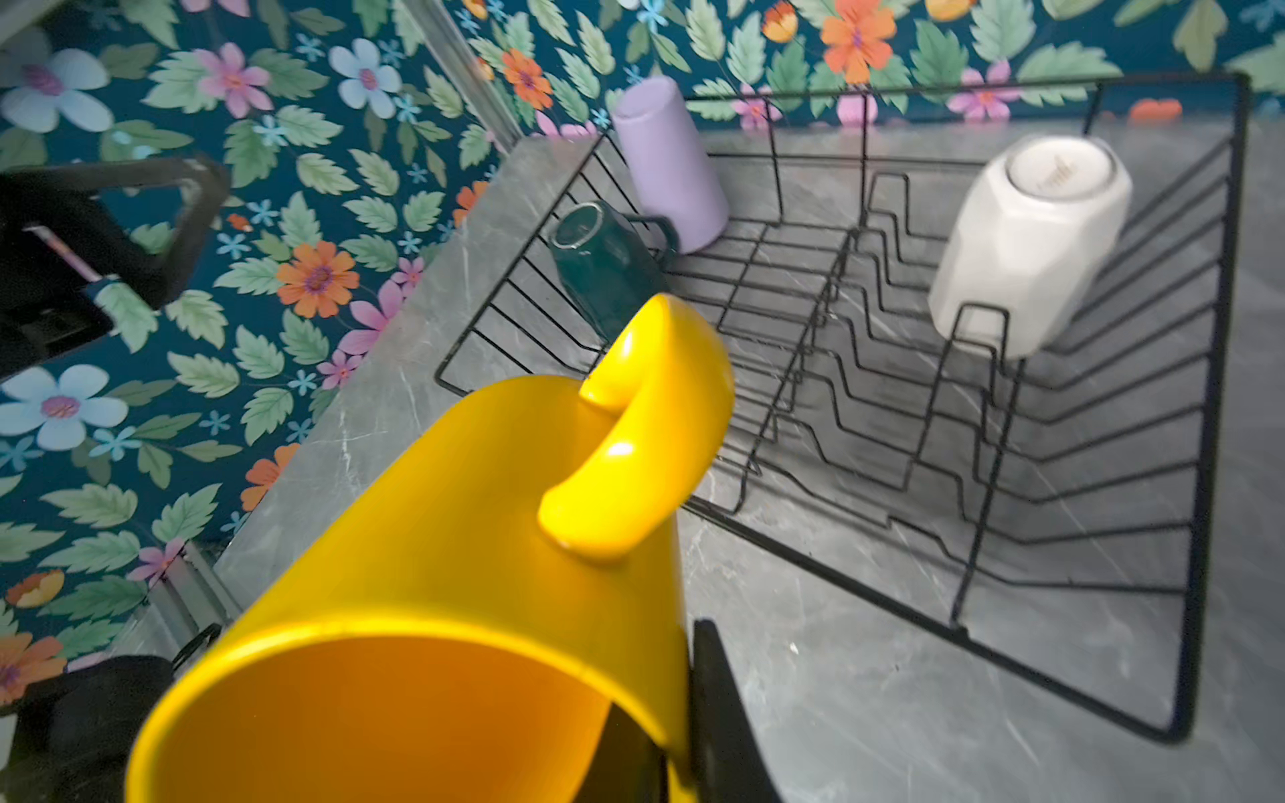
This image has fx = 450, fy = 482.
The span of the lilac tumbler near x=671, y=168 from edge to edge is 7.0 centimetres.
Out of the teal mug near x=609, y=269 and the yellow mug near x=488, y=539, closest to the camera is the yellow mug.
